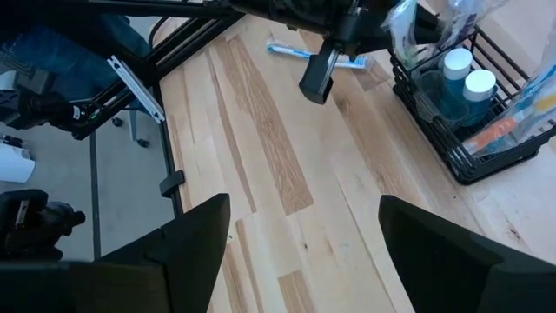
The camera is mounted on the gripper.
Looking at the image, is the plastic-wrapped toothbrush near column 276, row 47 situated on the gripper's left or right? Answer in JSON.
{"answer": "left"}
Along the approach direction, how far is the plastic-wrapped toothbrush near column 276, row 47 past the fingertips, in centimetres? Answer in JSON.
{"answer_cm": 43.4}
